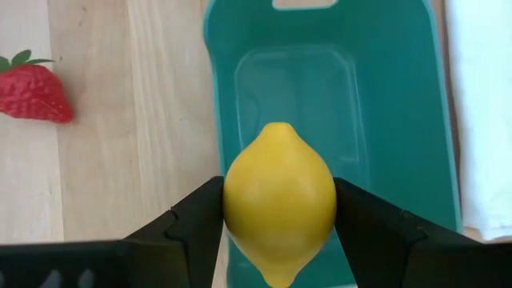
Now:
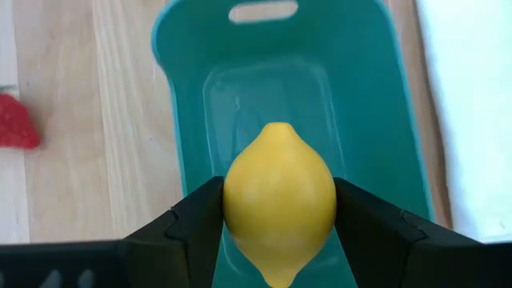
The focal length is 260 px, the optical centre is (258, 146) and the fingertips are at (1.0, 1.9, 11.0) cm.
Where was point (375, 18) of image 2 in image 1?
[416, 17]
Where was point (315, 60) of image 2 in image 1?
[346, 50]
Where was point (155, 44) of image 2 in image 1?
[207, 27]
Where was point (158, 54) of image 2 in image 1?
[207, 36]
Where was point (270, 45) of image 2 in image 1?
[305, 33]
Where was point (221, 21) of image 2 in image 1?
[264, 7]
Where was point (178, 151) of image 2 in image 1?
[218, 132]
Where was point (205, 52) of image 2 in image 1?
[244, 36]
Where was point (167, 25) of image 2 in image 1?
[219, 9]
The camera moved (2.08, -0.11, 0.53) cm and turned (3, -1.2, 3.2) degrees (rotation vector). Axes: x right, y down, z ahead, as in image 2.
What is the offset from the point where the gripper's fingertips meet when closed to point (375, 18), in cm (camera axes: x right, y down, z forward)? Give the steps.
Match in image 1: (416, 17)
Lens distortion: small
Without the rotation = (416, 17) rotated by (-3, 1.2, -3.2) degrees = (412, 23)
Disparity in x = 412 − 375 = 37 px
Pixels from centre = 412 − 258 = 154 px
Depth = (focal length × move right − pixels from centre × move ahead) ÷ disparity = (260 × 2.08 − 154 × 0.53) ÷ 37 = (540.8 − 81.62) ÷ 37 = 459.18 ÷ 37 = 12.4 cm
Right of the camera ≈ 5.7 cm
Down from the camera ≈ -6.2 cm
Offset = (right, down, depth) − fingertips = (5.7, -6.2, 12.4) − (1.0, 1.9, 11.0) = (4.7, -8.1, 1.4) cm
Is that point where the fingertips would close? no
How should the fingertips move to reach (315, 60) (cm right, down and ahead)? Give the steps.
Match in image 1: (346, 50)
Lens distortion: small
Without the rotation = (346, 50) rotated by (-3, 1.2, -3.2) degrees = (345, 60)
Disparity in x = 345 − 315 = 30 px
Pixels from centre = 345 − 258 = 87 px
Depth = (focal length × move right − pixels from centre × move ahead) ÷ disparity = (260 × 2.08 − 87 × 0.53) ÷ 30 = (540.8 − 46.11) ÷ 30 = 494.69 ÷ 30 = 16.5 cm
Right of the camera = (x − centre x) × depth ÷ focal length = (315 − 258) × 16.5 ÷ 260 = 3.6 cm
Down from the camera = (y − centre y) × depth ÷ focal length = (60 − 146) × 16.5 ÷ 260 = -5.5 cm
Offset = (right, down, depth) − fingertips = (3.6, -5.5, 16.5) − (1.0, 1.9, 11.0) = (2.6, -7.4, 5.5) cm
Is that point where the fingertips would close? no
